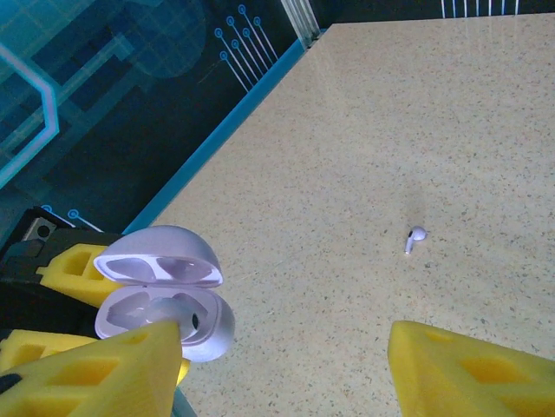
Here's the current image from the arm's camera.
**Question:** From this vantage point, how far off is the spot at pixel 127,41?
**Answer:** 58.5cm

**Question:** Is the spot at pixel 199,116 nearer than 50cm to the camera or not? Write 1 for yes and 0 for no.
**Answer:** 0

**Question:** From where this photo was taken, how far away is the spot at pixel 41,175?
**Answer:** 56.8cm

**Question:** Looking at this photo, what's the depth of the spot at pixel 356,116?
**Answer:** 54.1cm

